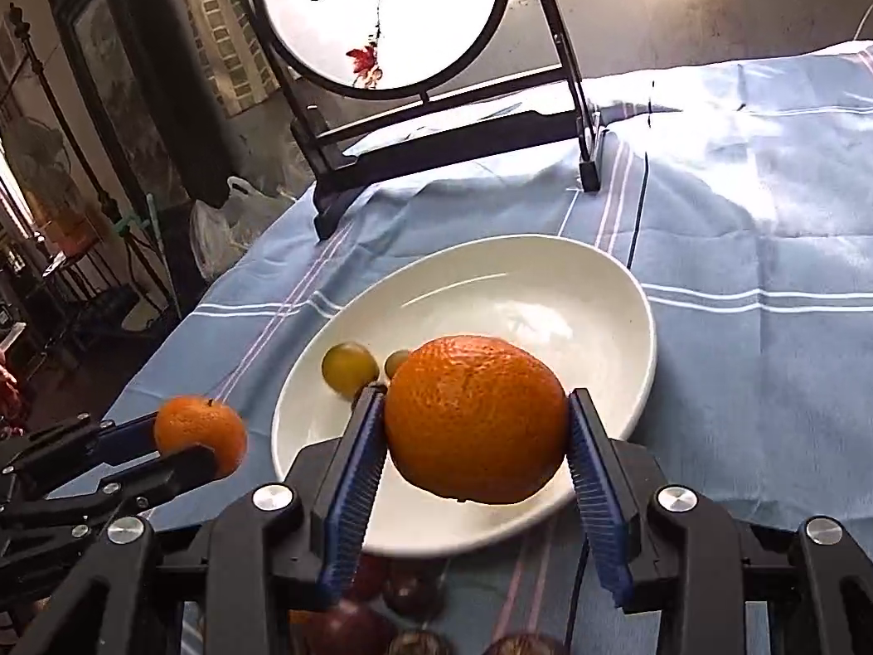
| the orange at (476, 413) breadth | 4 cm. |
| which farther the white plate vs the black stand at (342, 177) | The black stand. |
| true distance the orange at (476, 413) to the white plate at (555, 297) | 26 cm. |
